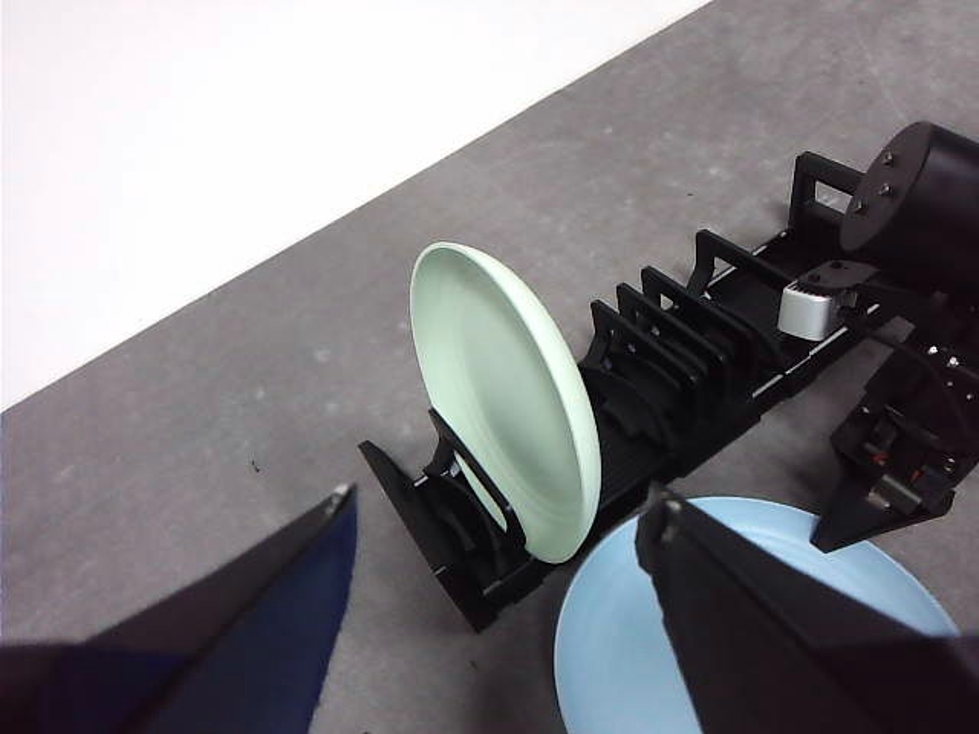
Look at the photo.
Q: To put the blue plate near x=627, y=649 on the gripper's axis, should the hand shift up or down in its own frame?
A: Move the gripper down.
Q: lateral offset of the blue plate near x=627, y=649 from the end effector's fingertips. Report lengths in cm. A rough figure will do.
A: 7 centimeters right, roughly.
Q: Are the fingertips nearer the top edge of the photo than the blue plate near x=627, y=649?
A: Yes.
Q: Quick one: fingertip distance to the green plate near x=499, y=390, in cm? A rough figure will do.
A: 32 centimeters.
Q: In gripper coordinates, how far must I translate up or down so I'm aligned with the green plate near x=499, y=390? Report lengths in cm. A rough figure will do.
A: It's 10 centimeters down.
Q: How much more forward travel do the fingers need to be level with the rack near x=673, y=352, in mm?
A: 310 millimeters in the pointing direction.
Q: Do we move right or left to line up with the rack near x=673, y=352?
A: The answer is right.
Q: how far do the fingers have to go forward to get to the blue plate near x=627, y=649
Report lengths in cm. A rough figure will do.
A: Around 21 centimeters to go.
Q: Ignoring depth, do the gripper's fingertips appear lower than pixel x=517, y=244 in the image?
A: Yes.
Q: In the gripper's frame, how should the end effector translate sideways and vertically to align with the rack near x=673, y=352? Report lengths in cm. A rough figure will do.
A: You'd move 11 centimeters right and 8 centimeters down.
